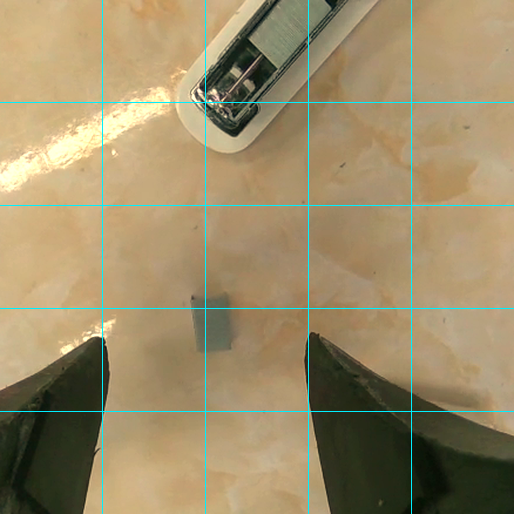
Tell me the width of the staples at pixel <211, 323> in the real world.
0.015 meters.
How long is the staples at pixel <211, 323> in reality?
0.022 meters.
